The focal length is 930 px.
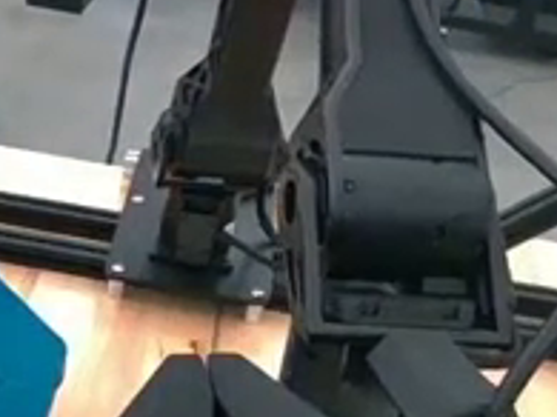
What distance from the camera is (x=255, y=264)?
72.8cm

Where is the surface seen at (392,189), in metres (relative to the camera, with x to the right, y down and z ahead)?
(0.039, -0.006, 0.343)

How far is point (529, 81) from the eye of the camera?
3939 mm

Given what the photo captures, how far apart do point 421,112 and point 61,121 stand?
2690mm

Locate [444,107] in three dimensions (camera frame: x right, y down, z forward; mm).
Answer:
(60, -38, 365)

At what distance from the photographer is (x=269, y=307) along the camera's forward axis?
0.726 metres

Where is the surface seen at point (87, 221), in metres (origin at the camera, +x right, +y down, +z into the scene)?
(-0.161, 0.011, 0.755)

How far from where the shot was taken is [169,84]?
3317 mm

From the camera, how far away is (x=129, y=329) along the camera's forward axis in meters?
0.667

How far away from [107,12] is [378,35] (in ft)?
11.999

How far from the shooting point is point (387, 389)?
0.318 m

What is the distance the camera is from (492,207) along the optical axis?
0.354m

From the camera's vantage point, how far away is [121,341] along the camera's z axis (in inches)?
25.79

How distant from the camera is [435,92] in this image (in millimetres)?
366
